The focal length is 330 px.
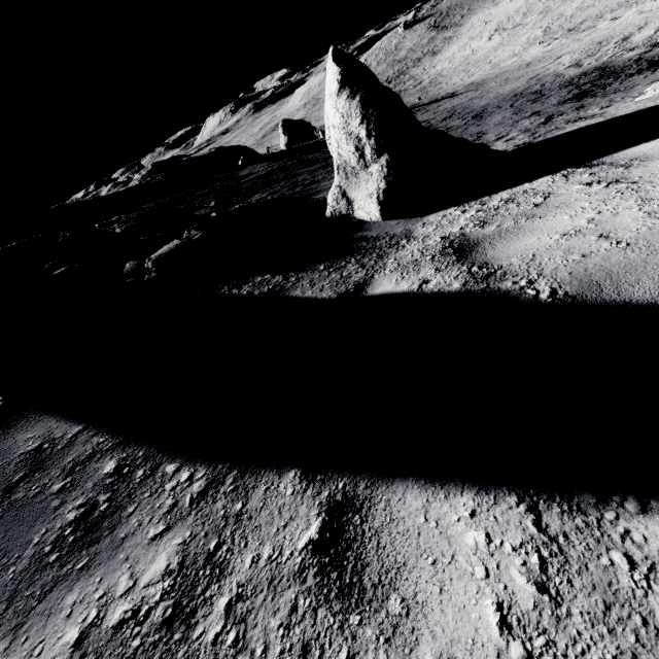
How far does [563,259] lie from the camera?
2.22 metres

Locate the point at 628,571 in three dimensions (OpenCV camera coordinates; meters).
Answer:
(0.81, 0.66, 0.89)

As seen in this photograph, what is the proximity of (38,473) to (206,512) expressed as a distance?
1.33 metres

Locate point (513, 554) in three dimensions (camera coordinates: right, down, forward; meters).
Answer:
(0.57, 0.70, 1.02)

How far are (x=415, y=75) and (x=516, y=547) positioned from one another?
8675 centimetres

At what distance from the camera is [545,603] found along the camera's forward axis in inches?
35.6

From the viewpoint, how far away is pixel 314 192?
29.9 feet

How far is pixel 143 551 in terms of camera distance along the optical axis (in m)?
1.52

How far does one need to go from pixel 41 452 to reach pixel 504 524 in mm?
2802

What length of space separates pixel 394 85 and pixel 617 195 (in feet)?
274

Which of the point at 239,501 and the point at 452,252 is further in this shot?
the point at 452,252

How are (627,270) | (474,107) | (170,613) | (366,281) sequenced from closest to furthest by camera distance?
(170,613), (627,270), (366,281), (474,107)

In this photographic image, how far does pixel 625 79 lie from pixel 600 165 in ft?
42.8

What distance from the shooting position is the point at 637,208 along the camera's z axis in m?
2.43

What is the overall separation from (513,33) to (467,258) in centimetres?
6840

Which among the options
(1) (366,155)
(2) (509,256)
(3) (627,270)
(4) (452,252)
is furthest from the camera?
(1) (366,155)

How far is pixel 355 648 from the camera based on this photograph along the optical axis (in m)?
0.98

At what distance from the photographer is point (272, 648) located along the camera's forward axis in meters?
1.06

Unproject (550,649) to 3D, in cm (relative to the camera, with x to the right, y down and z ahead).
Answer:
(56, 81, 83)

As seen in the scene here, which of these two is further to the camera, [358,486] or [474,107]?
[474,107]

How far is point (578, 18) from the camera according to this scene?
3616 centimetres

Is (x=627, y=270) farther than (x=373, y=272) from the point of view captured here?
No

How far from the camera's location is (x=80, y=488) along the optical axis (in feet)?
6.32
